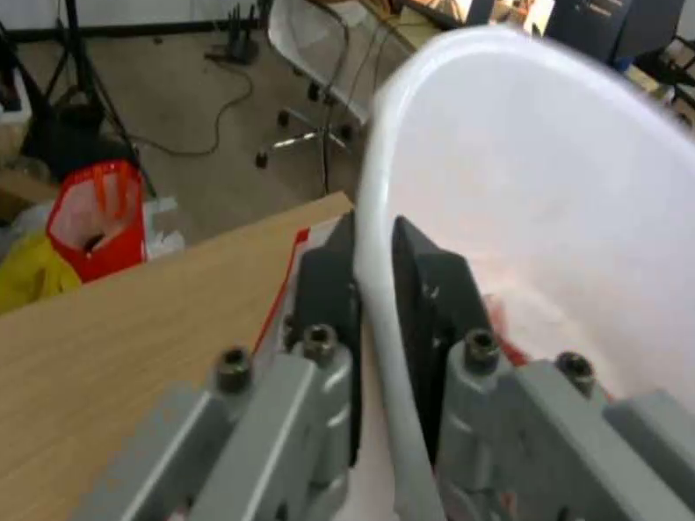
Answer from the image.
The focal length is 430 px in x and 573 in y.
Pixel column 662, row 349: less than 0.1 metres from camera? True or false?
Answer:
False
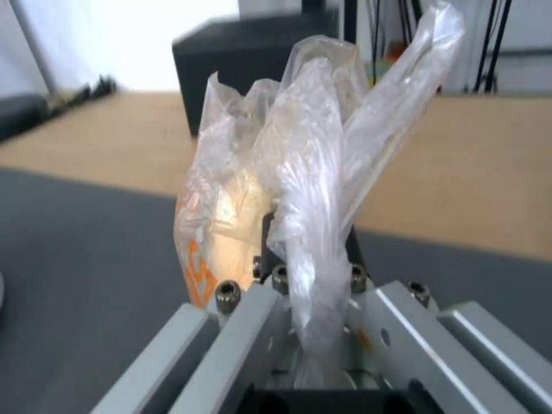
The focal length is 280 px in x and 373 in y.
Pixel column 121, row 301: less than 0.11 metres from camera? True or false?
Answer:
False
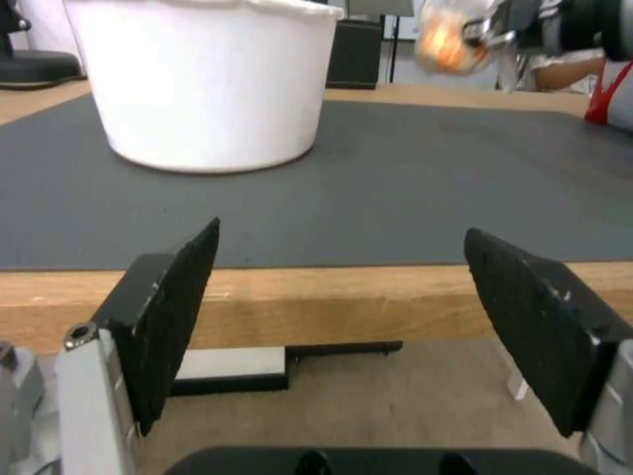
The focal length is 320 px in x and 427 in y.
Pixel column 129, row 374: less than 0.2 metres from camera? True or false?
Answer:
True
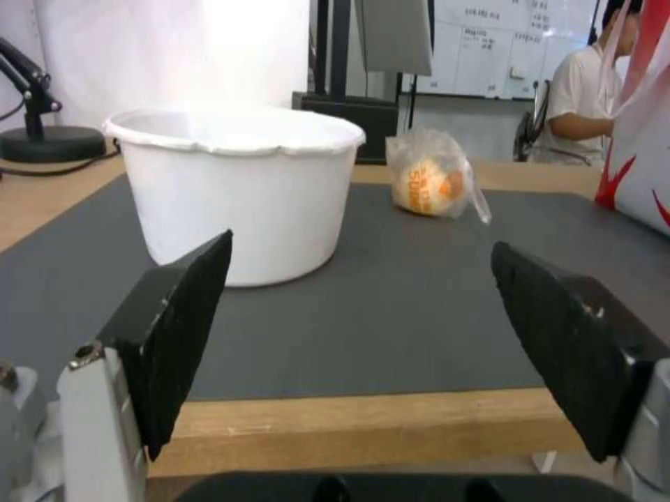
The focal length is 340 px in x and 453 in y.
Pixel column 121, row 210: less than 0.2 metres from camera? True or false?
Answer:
False
